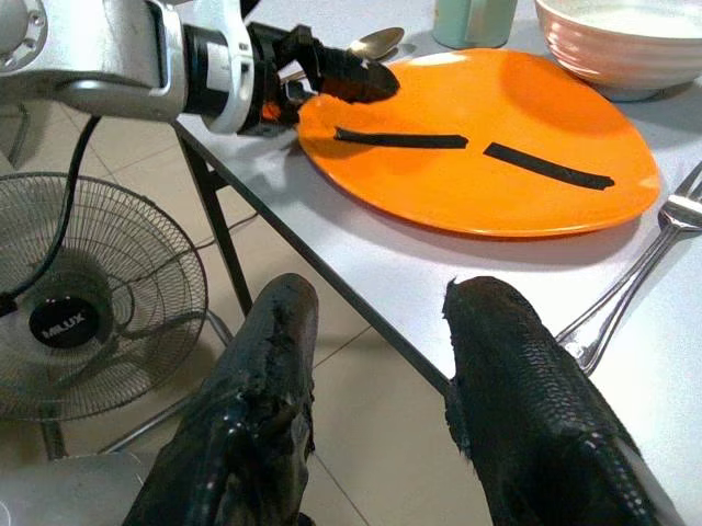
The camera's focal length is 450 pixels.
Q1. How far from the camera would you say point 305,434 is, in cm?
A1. 7.2 cm

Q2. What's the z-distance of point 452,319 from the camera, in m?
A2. 0.092 m

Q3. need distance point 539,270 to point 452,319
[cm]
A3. 15.9 cm

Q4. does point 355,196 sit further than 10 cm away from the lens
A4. yes

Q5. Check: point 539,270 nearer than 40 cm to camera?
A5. yes

